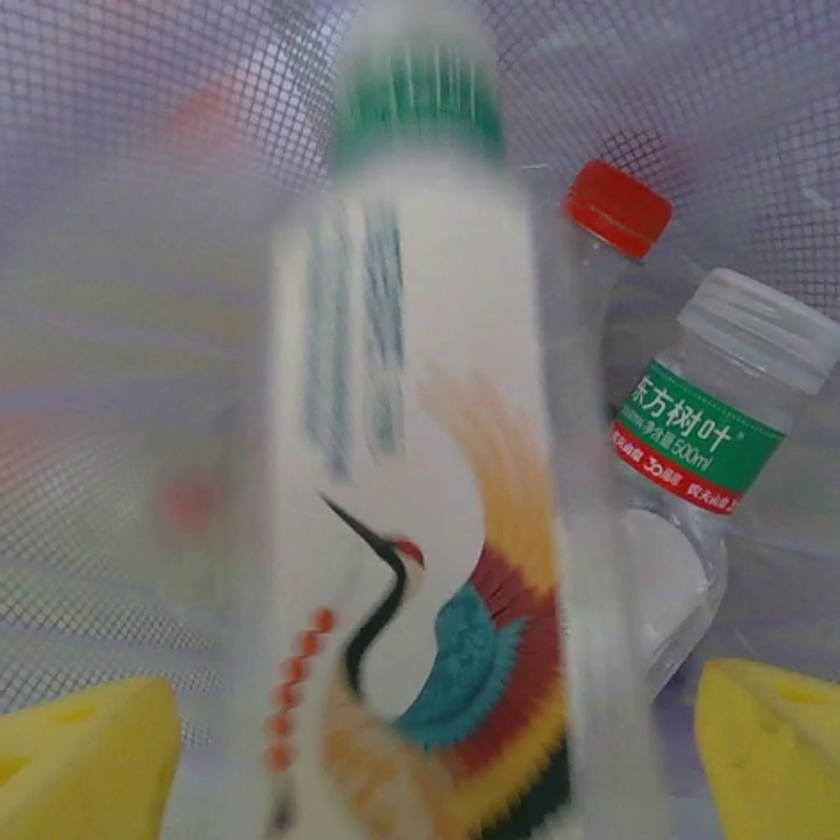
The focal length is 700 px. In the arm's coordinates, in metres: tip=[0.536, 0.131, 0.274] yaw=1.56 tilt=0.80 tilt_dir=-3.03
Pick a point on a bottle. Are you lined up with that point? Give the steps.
Bottle: pixel (712, 405)
Going straight down, the gripper lands at: (435, 701)
Offset right in the image: about 0.062 m
Offset up in the image: about 0.067 m
Image right, in the arm's axes = (cos(yaw), sin(yaw)) = (cos(1.56), sin(1.56)) = (0.011, 1.000)
Image up, in the arm's axes = (-sin(yaw), cos(yaw)) = (-1.000, 0.011)
Move = offset right * image right + offset up * image up = 0.062 * (0.011, 1.000) + 0.067 * (-1.000, 0.011) = (-0.066, 0.063) m
Goal = tip + move = (0.536, 0.131) + (-0.066, 0.063) = (0.470, 0.194) m
Distance to move = sqrt((-0.066)^2 + 0.063^2) = 0.091 m
Lined up (within 0.02 m)? 0.091 >= 0.02, so no
